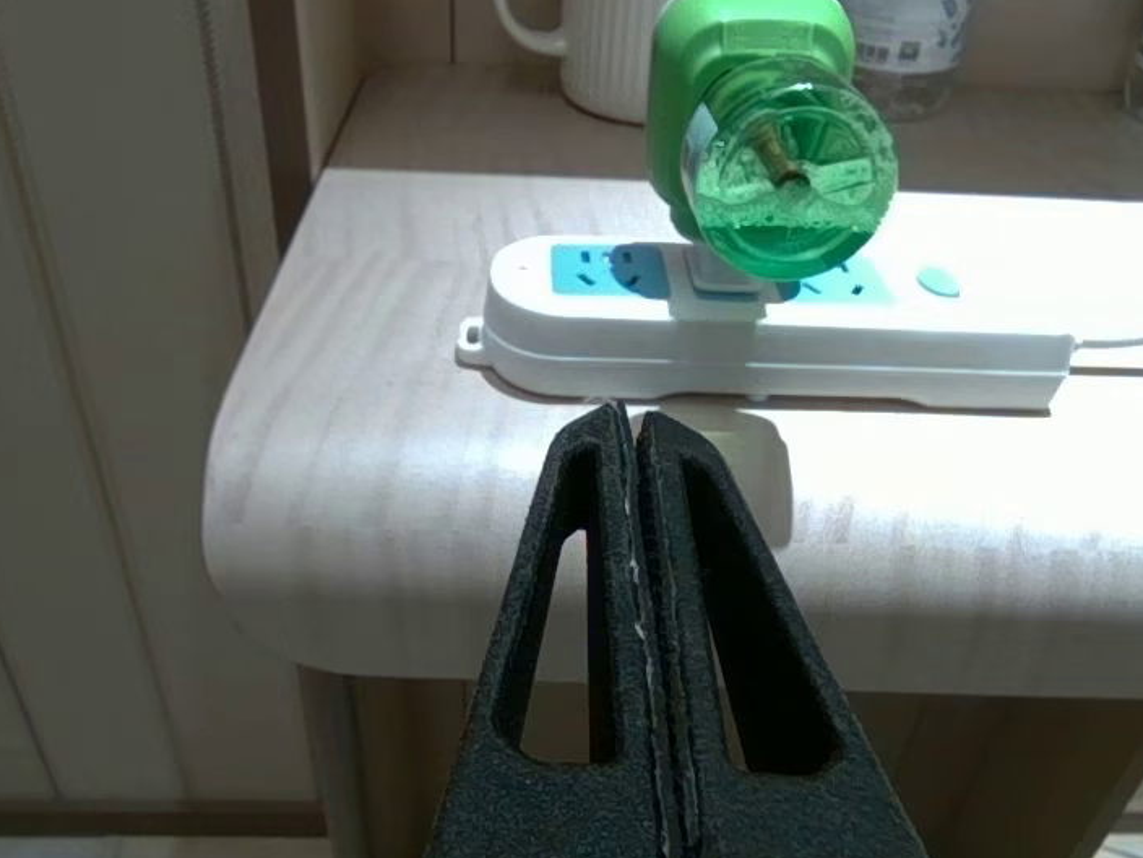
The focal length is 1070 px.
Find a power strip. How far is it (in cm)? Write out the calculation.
Position in the image: (781, 342)
Opposite edges: (483, 314), (1068, 330)
Size in the image = √((1068 − 483)² + (330 − 314)²) = 585 px
True size ≈ 16.1 cm
Distance = focal length × true size / size in the image = 1070 × 16.1 / 585 = 29.4 cm
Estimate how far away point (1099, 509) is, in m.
0.285
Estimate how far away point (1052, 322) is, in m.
0.296
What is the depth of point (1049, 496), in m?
0.288
